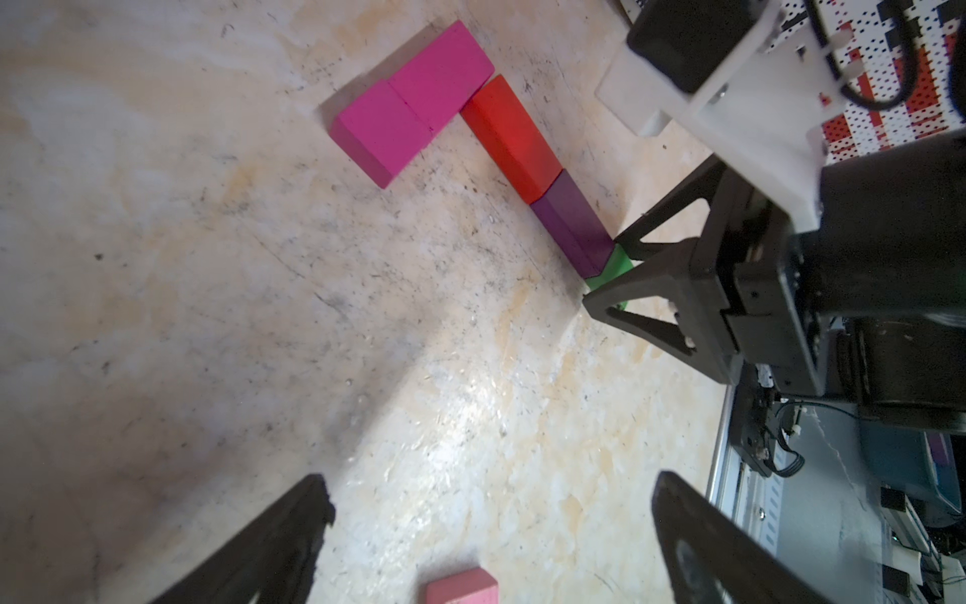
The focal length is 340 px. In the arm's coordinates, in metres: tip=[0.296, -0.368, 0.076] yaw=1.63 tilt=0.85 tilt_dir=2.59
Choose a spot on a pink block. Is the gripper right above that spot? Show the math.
Pink block: pixel (451, 70)
Spot straight below the gripper: (408, 449)
Error right in the picture ≈ 0.007 m
Error up in the picture ≈ 0.164 m
Picture right, in the arm's axes = (cos(yaw), sin(yaw)) = (cos(1.63), sin(1.63)) = (-0.059, 0.998)
Picture up, in the arm's axes = (-sin(yaw), cos(yaw)) = (-0.998, -0.059)
Move = error right * picture right + error up * picture up = 0.007 * (-0.059, 0.998) + 0.164 * (-0.998, -0.059) = (-0.164, -0.003) m
Target = tip + move = (0.296, -0.368) + (-0.164, -0.003) = (0.132, -0.371) m
Distance to move = sqrt((-0.164)^2 + (-0.003)^2) = 0.164 m
Lined up (within 0.02 m)? 0.164 >= 0.02, so no
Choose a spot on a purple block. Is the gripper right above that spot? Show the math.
Purple block: pixel (565, 212)
Spot straight below the gripper: (408, 449)
Error right in the picture ≈ 0.086 m
Error up in the picture ≈ 0.116 m
Picture right, in the arm's axes = (cos(yaw), sin(yaw)) = (cos(1.63), sin(1.63)) = (-0.059, 0.998)
Picture up, in the arm's axes = (-sin(yaw), cos(yaw)) = (-0.998, -0.059)
Move = error right * picture right + error up * picture up = 0.086 * (-0.059, 0.998) + 0.116 * (-0.998, -0.059) = (-0.121, 0.079) m
Target = tip + move = (0.296, -0.368) + (-0.121, 0.079) = (0.175, -0.289) m
Distance to move = sqrt((-0.121)^2 + 0.079^2) = 0.145 m
Lined up (within 0.02 m)? 0.145 >= 0.02, so no
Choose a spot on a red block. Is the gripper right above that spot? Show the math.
Red block: pixel (494, 114)
Spot straight below the gripper: (408, 449)
Error right in the picture ≈ 0.033 m
Error up in the picture ≈ 0.154 m
Picture right, in the arm's axes = (cos(yaw), sin(yaw)) = (cos(1.63), sin(1.63)) = (-0.059, 0.998)
Picture up, in the arm's axes = (-sin(yaw), cos(yaw)) = (-0.998, -0.059)
Move = error right * picture right + error up * picture up = 0.033 * (-0.059, 0.998) + 0.154 * (-0.998, -0.059) = (-0.156, 0.024) m
Target = tip + move = (0.296, -0.368) + (-0.156, 0.024) = (0.140, -0.344) m
Distance to move = sqrt((-0.156)^2 + 0.024^2) = 0.158 m
Lined up (within 0.02 m)? 0.158 >= 0.02, so no
